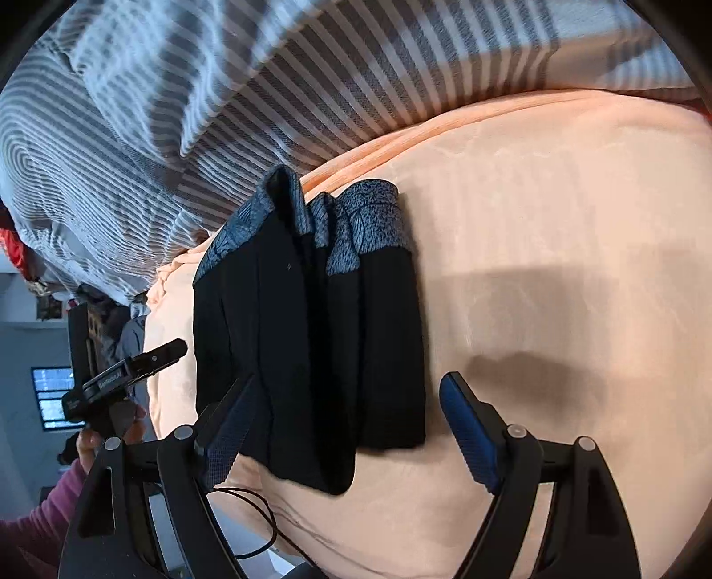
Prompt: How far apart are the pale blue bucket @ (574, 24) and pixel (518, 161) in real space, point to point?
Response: pale blue bucket not visible

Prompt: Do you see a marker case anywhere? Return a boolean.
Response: false

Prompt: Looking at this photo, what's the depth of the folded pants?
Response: 0.140m

